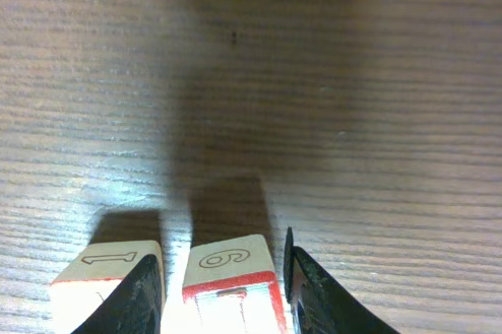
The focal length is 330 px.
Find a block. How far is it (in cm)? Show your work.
Position in the image: (93, 273)
Edges: (51, 305), (159, 245)
Span in pixels = sqrt((159 - 51)^2 + (305 - 245)^2) = 124 px
Physical span ≈ 4.0 cm
Distance from the camera = focal length * physical span / span in pixels = 330 * 4.0 / 124 = 10.6 cm
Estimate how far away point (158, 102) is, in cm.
12.2
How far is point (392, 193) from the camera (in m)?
0.13
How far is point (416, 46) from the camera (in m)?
0.12
